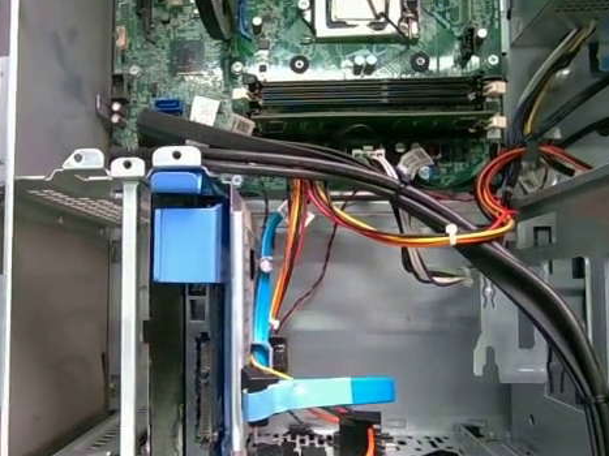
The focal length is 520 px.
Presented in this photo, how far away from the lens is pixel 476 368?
0.269 m

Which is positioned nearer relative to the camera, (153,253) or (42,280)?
(153,253)

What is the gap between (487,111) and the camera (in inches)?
12.04

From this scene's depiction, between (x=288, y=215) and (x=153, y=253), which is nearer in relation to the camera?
(x=153, y=253)

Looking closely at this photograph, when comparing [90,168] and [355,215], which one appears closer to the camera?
[90,168]

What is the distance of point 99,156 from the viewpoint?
179mm

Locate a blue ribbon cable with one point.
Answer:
(314, 395)

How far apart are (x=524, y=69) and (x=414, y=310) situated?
0.167 meters

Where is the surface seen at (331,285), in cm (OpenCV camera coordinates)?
(1.7, 3.7, 33.2)

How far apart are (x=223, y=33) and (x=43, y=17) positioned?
9.7cm

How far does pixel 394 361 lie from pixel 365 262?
6.5 centimetres

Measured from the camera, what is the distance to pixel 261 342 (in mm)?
242

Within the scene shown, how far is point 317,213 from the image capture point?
335 mm

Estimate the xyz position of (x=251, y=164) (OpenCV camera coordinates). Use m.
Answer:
(-0.026, -0.030, 0.252)

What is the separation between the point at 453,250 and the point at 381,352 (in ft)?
0.257

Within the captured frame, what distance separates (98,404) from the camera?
0.288 metres

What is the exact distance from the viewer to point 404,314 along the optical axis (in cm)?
33.0

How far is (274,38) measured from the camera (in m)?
0.334
